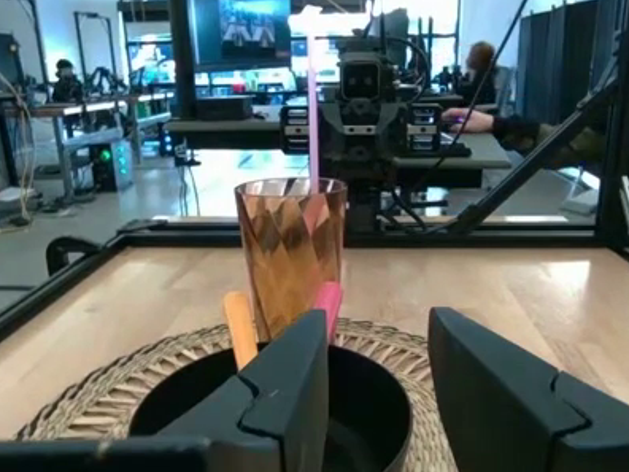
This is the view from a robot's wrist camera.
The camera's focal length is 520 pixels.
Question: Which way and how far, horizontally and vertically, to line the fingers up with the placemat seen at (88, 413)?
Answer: The offset is 8 inches to the left and 8 inches down.

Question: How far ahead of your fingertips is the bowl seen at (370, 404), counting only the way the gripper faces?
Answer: That'd be 7 inches.

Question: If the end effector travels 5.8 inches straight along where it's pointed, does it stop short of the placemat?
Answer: Yes

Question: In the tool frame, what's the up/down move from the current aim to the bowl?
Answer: Nudge it 6 inches down.

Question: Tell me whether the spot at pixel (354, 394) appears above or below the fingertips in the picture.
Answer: The spot at pixel (354, 394) appears below the fingertips in the picture.

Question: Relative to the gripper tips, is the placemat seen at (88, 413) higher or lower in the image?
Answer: The placemat seen at (88, 413) is lower in the image.

